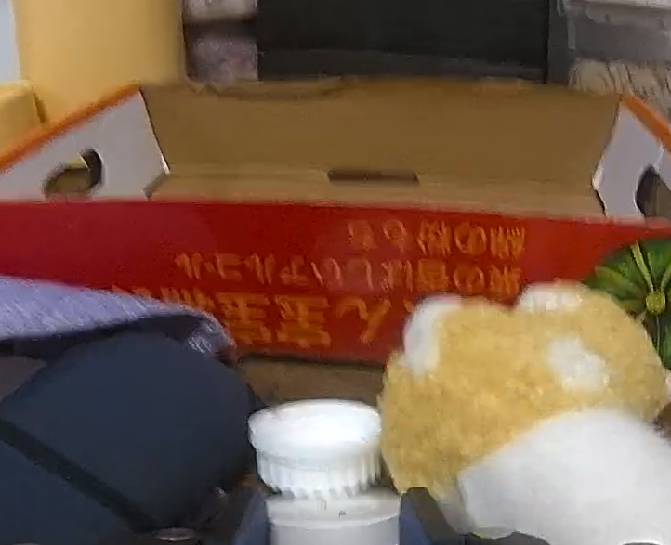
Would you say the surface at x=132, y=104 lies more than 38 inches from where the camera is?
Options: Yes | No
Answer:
No
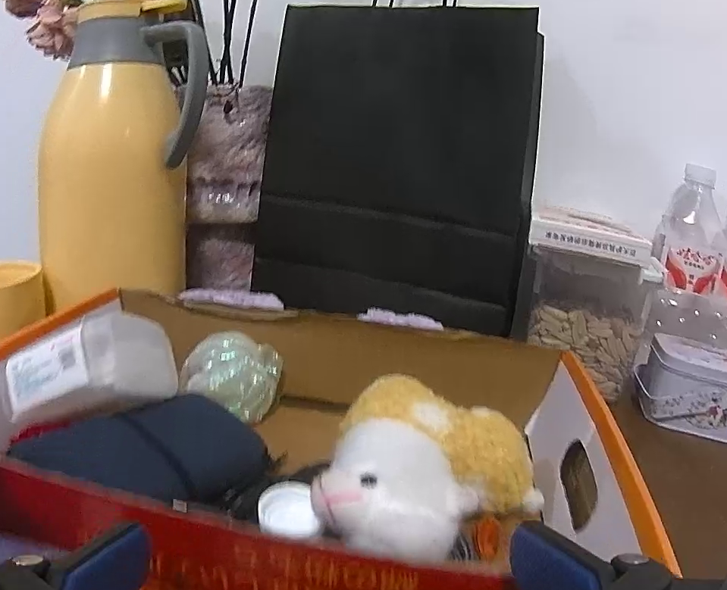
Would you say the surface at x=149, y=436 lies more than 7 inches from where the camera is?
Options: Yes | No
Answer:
Yes
